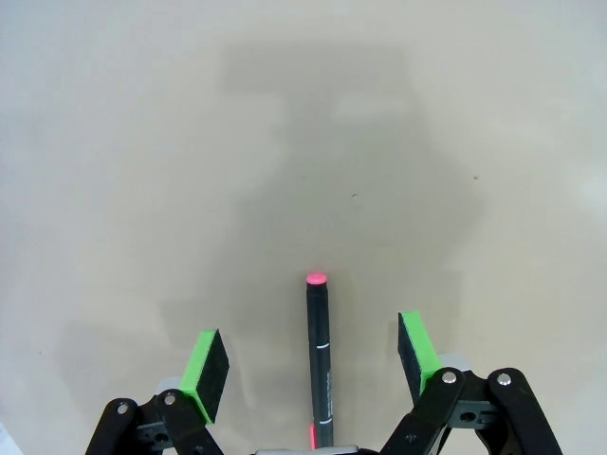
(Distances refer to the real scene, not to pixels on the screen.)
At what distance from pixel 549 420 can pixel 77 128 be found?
1.198 feet

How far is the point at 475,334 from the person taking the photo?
0.166 m

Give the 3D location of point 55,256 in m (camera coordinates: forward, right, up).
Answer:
(0.159, -0.142, -0.013)

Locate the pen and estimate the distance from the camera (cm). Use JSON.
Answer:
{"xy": [320, 364], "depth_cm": 16.0}

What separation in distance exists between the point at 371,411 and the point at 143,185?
0.571ft

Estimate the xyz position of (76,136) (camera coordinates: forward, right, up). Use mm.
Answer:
(140, -115, 48)

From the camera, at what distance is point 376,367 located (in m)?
0.172

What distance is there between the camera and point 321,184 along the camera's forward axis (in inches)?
5.74

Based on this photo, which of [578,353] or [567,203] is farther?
[578,353]

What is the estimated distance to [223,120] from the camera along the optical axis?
0.455 feet

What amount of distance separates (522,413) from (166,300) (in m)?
0.160

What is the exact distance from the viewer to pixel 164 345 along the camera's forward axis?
0.171m

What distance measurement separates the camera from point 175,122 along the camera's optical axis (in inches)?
5.47

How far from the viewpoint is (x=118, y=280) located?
161mm

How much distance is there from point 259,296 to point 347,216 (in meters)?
0.056

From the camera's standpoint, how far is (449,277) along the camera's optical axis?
157mm

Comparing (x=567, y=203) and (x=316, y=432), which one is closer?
(x=567, y=203)

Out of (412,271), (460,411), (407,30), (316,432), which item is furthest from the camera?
(316,432)
